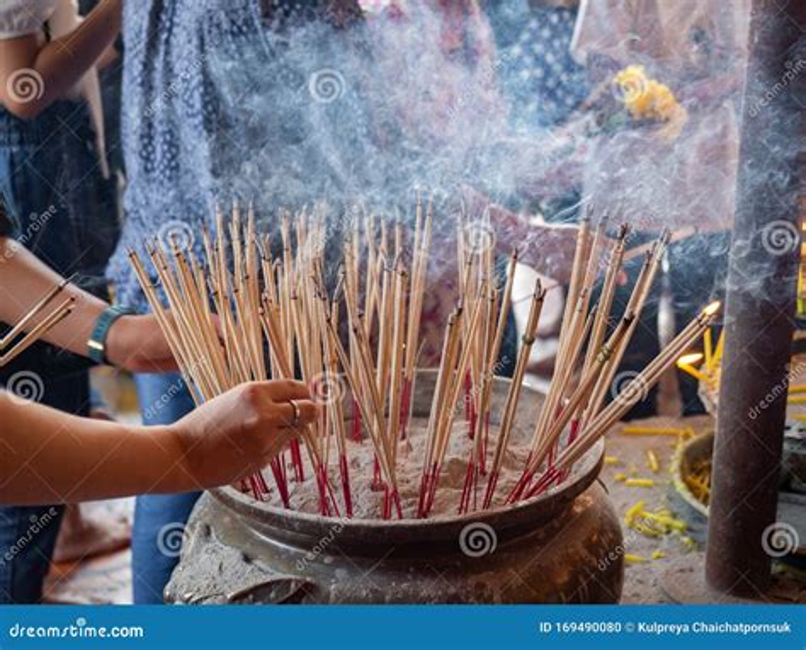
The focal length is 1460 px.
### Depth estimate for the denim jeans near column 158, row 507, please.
1.84 meters

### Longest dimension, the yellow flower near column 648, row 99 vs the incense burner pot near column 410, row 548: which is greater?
the incense burner pot

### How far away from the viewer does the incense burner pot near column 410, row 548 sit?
1.32 meters

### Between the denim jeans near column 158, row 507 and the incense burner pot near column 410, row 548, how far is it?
0.61 meters

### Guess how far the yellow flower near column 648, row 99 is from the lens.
1.75 meters

